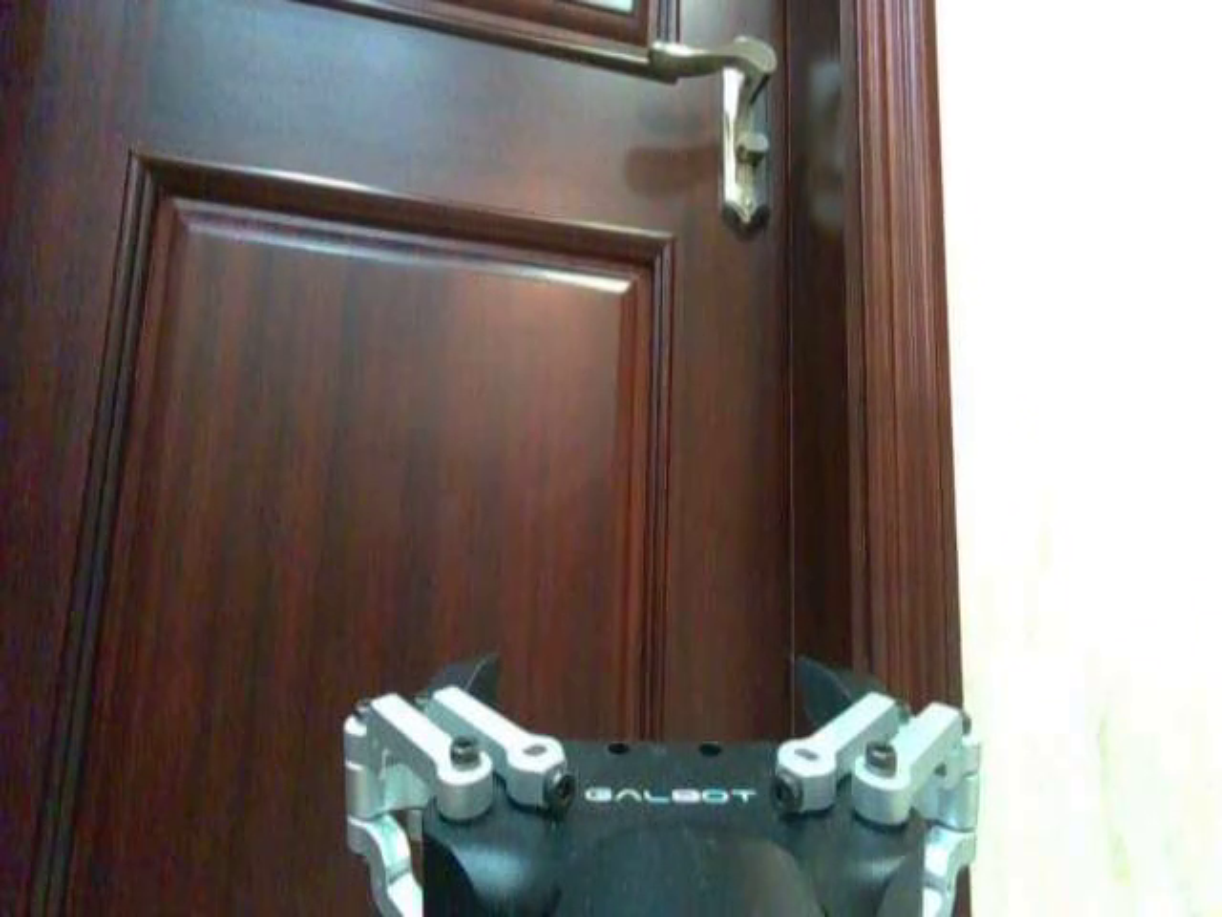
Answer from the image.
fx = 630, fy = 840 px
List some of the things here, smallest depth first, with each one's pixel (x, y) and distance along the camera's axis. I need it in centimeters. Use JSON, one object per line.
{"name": "brown wooden door", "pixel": [356, 348], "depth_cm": 50.7}
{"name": "metal door handle", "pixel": [745, 65], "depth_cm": 55.9}

